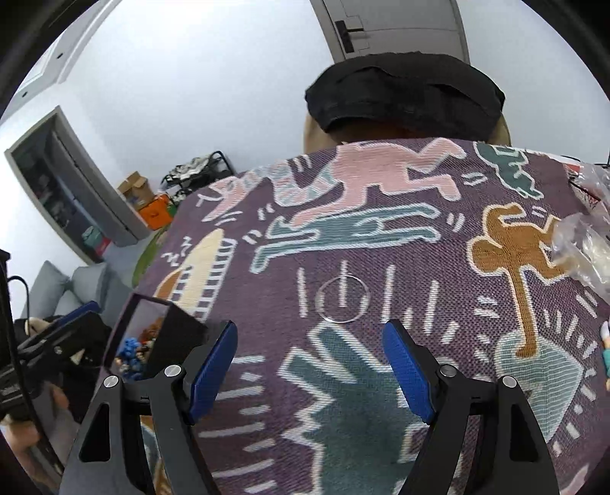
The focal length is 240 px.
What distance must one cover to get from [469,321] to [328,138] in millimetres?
477

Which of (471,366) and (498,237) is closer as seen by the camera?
(471,366)

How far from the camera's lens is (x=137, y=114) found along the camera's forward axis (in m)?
1.298

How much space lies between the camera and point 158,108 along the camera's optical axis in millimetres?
1291

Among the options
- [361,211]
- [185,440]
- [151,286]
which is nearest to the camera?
[185,440]

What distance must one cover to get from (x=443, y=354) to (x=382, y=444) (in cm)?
8.6

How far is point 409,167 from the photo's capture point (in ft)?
0.991

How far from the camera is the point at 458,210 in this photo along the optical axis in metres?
0.236

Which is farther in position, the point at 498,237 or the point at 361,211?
the point at 361,211

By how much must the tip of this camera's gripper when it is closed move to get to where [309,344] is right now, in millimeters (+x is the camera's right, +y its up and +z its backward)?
(0, -37, -72)

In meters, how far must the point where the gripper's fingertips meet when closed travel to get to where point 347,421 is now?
0.093

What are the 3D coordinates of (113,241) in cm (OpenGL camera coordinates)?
(-272.2, 28.7, -243.6)

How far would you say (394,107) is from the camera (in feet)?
1.364

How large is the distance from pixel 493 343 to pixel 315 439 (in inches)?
6.48

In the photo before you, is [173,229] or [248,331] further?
[173,229]

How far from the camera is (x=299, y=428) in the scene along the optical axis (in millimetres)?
154

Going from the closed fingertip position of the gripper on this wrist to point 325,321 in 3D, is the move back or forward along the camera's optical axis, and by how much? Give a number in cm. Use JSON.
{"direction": "forward", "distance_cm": 8.2}

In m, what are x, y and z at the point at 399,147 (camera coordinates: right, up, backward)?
(0.135, 0.170, -0.300)

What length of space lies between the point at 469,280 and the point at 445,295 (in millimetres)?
30

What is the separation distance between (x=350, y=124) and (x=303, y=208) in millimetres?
284

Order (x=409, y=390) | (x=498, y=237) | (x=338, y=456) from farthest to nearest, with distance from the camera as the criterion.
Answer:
(x=498, y=237) → (x=338, y=456) → (x=409, y=390)

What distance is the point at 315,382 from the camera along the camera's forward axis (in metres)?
0.177

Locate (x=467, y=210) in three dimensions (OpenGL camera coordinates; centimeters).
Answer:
(19.1, 6.2, -23.1)

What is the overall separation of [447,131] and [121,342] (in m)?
0.663

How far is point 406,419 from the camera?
0.135 metres

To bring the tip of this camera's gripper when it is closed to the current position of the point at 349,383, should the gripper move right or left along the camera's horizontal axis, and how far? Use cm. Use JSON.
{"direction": "right", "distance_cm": 3.2}

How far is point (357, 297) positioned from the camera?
21.5cm
